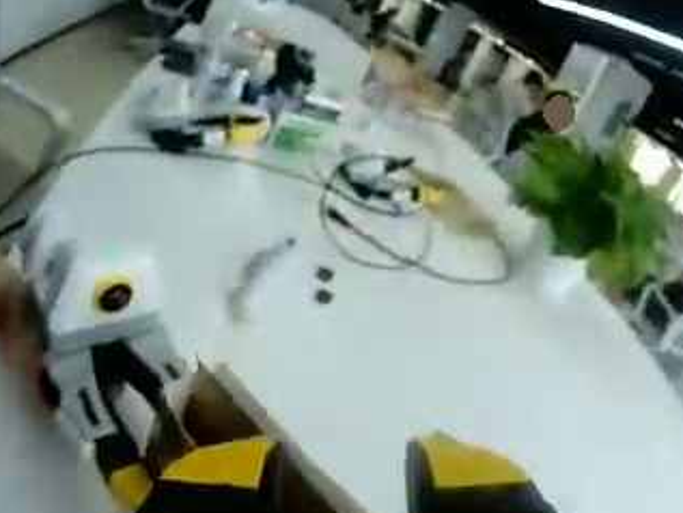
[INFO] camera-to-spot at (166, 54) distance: 1021 millimetres.
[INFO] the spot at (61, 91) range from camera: 2405 millimetres.
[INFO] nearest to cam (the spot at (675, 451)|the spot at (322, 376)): The spot at (322, 376).
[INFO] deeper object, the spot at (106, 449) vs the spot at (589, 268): The spot at (589, 268).
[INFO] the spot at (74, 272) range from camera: 216 millimetres.
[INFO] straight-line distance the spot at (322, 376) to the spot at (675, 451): 682 millimetres.
